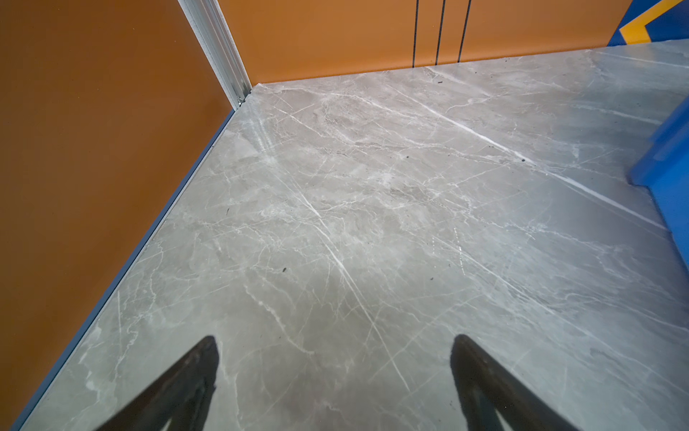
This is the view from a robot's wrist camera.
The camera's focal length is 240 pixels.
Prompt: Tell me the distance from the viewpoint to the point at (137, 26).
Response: Somewhere near 31.2 cm.

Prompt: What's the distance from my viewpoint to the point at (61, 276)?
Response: Depth: 24.3 cm.

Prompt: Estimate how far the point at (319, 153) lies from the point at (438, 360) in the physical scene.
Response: It's about 23.7 cm.

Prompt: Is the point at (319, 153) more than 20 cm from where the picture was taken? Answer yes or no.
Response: Yes.

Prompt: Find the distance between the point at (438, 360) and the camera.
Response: 16.0 cm or so.

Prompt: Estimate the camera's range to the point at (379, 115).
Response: It's about 33.4 cm away.

